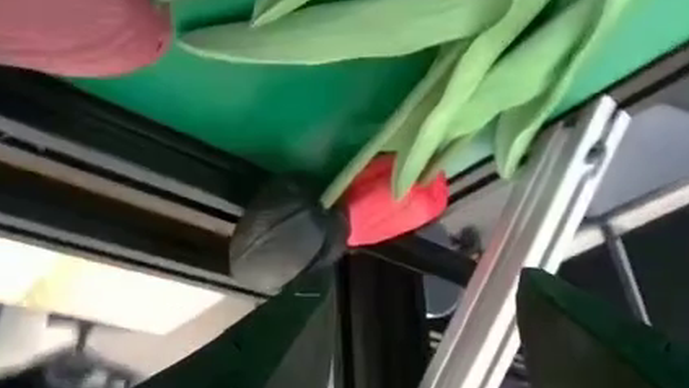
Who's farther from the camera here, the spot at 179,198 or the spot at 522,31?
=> spot at 179,198
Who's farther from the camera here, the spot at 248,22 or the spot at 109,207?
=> spot at 109,207
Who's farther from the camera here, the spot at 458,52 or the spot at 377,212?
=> spot at 377,212
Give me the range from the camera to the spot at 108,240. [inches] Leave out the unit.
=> 8.3
